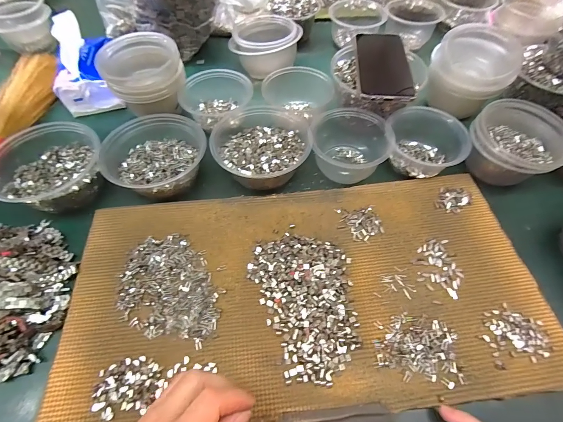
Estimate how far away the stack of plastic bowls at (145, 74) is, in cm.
46.7
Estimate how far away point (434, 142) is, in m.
0.412
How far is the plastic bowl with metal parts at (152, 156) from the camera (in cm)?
41.2
